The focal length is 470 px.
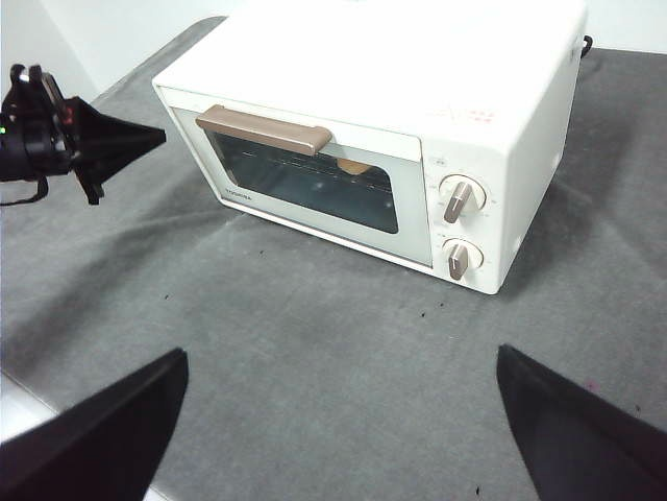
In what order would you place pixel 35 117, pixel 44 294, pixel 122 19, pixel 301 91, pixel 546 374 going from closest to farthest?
pixel 546 374
pixel 301 91
pixel 35 117
pixel 44 294
pixel 122 19

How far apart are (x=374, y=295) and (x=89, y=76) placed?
143.6 cm

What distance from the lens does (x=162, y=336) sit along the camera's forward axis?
1.726 feet

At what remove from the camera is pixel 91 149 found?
48.8cm

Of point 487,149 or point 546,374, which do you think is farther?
point 487,149

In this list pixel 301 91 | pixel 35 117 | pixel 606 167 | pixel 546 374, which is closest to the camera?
pixel 546 374

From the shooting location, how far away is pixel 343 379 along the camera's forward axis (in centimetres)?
45.1

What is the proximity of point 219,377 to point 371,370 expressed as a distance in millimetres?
156

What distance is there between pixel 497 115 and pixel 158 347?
414 millimetres

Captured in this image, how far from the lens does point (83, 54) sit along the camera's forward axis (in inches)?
56.09

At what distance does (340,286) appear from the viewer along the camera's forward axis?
20.54 inches

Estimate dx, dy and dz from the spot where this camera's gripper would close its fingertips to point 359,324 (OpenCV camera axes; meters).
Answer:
(0.017, 0.048, 0.363)

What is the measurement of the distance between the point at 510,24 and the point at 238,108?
25.0 centimetres

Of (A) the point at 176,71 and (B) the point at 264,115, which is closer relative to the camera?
(B) the point at 264,115

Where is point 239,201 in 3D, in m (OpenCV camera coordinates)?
(-0.132, -0.061, 0.604)

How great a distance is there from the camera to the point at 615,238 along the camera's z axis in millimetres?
489

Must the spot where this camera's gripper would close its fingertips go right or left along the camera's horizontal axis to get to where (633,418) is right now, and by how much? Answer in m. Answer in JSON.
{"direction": "right", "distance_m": 0.050}

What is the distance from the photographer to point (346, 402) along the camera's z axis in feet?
1.432

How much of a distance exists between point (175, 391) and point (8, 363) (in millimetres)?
558

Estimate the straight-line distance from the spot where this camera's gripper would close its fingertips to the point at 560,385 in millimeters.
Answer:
51

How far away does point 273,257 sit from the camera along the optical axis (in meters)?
0.569

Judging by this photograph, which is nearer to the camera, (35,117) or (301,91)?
(301,91)

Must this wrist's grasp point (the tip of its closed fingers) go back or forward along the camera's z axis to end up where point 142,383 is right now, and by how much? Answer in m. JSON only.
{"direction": "back", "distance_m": 0.023}

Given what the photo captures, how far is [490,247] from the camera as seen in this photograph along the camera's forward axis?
0.395m

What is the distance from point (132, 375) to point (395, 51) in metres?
0.384

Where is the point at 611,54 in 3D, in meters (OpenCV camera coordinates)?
(0.391, -0.283, 0.685)

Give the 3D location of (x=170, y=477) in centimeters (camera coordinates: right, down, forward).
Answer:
(-15.4, 20.5, 42.5)
